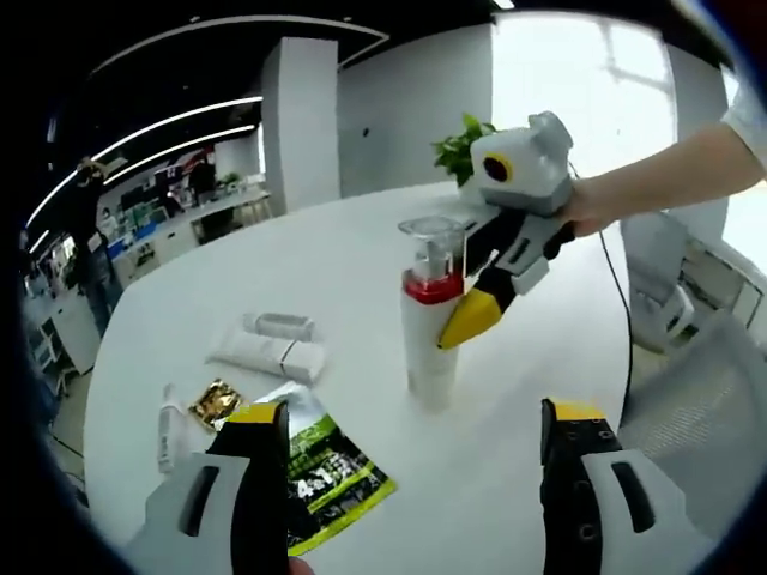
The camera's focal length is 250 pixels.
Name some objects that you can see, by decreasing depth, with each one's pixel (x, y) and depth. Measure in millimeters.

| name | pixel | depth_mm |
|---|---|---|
| green potted plant | [453, 152] | 863 |
| small white bottle | [272, 325] | 295 |
| white tube | [303, 362] | 245 |
| gold foil packet | [218, 400] | 213 |
| green black foil packet | [332, 484] | 155 |

